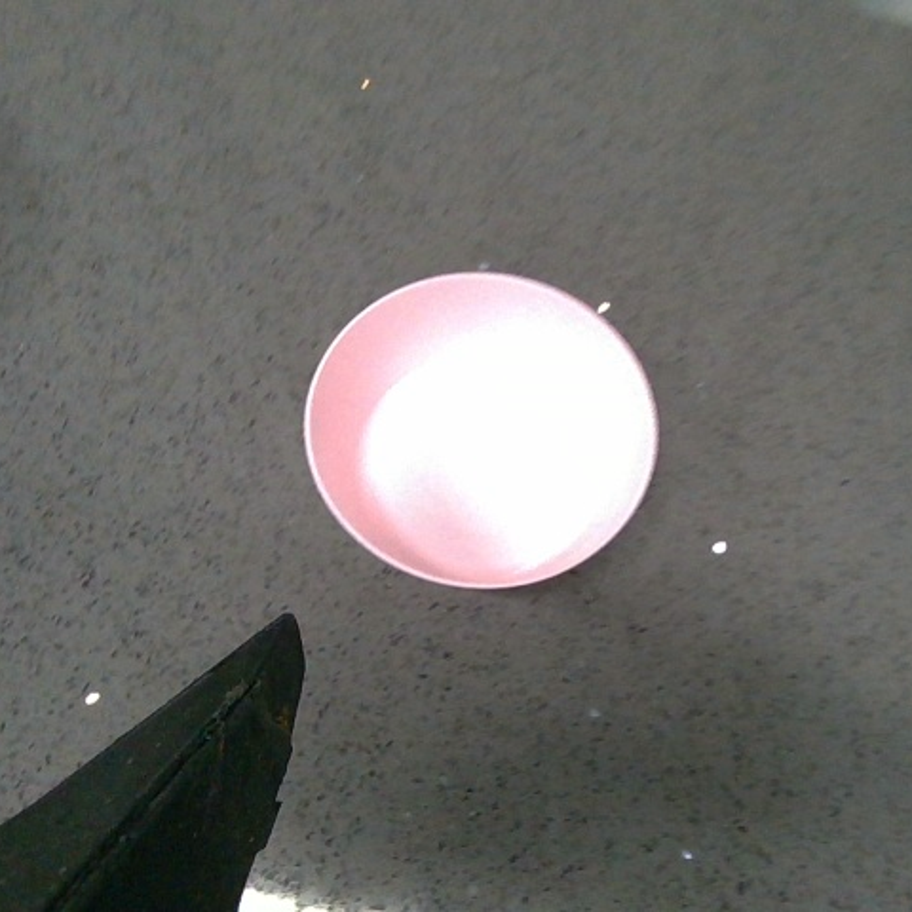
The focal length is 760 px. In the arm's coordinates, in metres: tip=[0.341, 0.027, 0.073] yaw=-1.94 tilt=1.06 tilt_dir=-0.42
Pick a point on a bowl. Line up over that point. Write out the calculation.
Bowl: pixel (481, 409)
Spot straight below the gripper: (501, 797)
Error right in the picture ≈ -0.015 m
Error up in the picture ≈ 0.144 m
Picture right, in the arm's axes = (cos(yaw), sin(yaw)) = (cos(-1.94), sin(-1.94)) = (-0.361, -0.933)
Picture up, in the arm's axes = (-sin(yaw), cos(yaw)) = (0.933, -0.361)
Move = error right · picture right + error up · picture up = -0.015 · (-0.361, -0.933) + 0.144 · (0.933, -0.361) = (0.140, -0.038) m
Target = tip + move = (0.341, 0.027) + (0.140, -0.038) = (0.481, -0.011) m
Length of the move = √(0.140² + (-0.038)²) = 0.145 m
Lined up before moving (within 0.02 m)? 0.145 ≥ 0.02, so no
